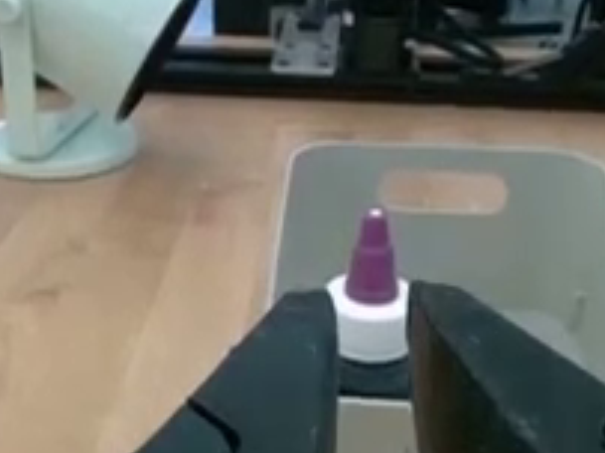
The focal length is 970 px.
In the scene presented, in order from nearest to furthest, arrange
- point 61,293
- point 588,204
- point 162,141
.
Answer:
point 588,204 < point 61,293 < point 162,141

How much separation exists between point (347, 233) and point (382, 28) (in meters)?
0.344

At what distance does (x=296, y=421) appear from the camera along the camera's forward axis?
0.243ft

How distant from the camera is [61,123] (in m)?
0.627

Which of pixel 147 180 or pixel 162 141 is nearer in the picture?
pixel 147 180

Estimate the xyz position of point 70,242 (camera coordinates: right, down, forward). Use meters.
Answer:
(-0.128, 0.008, 0.532)

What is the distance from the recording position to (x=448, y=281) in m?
0.462

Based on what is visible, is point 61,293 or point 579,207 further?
point 61,293

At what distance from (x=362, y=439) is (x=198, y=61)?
22.58 inches

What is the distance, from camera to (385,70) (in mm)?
764

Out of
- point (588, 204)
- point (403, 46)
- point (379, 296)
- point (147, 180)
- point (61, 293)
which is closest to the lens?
point (379, 296)

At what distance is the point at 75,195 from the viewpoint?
1.918 ft

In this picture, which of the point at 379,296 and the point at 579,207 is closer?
the point at 379,296

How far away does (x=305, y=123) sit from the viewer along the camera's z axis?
0.708 meters

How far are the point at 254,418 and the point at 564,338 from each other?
39.4cm

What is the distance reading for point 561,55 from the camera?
0.756 m

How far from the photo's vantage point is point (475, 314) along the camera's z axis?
97 millimetres

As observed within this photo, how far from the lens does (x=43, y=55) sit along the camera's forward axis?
570 mm

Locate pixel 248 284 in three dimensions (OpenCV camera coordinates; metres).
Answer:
(-0.028, 0.029, 0.496)

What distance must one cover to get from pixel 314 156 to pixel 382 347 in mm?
170

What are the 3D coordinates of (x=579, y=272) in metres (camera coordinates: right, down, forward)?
(0.123, 0.020, 0.437)

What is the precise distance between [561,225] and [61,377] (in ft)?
0.754

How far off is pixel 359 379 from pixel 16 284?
0.265m
